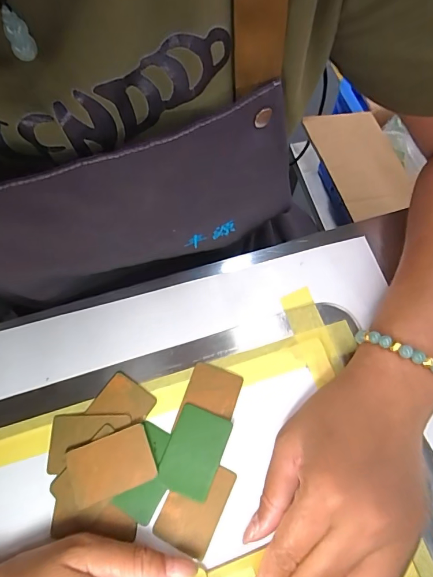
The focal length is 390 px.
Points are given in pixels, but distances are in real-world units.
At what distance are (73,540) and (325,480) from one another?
0.14 meters

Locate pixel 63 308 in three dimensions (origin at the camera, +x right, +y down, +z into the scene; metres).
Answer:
(-0.116, 0.015, 0.297)

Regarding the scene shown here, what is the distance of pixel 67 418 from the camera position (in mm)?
262

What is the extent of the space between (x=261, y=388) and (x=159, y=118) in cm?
18.3

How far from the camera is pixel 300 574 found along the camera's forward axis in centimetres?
19.9

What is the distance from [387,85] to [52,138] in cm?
21.3

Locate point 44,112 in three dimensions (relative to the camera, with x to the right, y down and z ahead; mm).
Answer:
(-79, -81, 181)

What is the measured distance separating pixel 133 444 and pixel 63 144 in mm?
181

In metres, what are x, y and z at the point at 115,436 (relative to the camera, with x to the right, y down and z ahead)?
(-0.065, 0.095, 0.253)

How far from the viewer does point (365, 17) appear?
21.5 cm

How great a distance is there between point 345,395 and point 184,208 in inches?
5.78

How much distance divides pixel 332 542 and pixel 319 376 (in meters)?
0.10

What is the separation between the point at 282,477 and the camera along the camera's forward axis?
22.9 cm

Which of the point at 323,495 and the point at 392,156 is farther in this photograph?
the point at 392,156

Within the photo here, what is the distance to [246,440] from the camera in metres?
0.26

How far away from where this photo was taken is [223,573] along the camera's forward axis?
227mm

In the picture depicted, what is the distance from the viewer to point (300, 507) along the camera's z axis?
0.649 feet

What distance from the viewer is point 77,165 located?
19.6 centimetres

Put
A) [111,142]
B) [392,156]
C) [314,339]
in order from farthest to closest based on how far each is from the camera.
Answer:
[392,156] → [314,339] → [111,142]

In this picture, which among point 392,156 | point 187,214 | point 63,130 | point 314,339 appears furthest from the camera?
point 392,156

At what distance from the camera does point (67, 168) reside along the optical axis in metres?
0.20

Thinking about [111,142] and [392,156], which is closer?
[111,142]

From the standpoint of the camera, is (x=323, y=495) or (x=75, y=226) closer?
(x=323, y=495)
